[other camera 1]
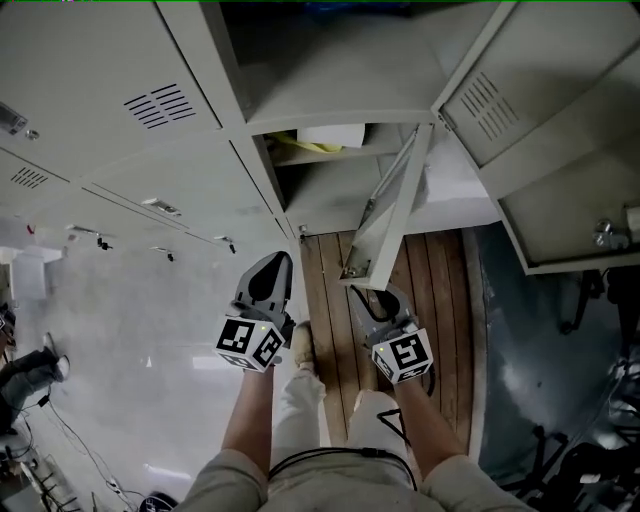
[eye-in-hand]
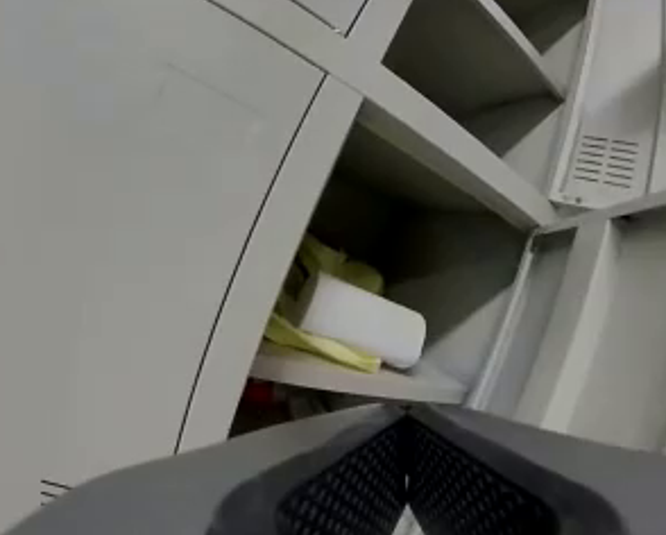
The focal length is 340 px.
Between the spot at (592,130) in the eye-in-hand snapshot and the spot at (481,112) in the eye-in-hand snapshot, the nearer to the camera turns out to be the spot at (592,130) in the eye-in-hand snapshot.
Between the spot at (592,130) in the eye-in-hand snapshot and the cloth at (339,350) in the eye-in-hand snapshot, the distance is 386 mm.
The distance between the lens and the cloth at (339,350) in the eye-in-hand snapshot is 331 mm.
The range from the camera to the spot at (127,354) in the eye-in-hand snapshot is 197 mm.
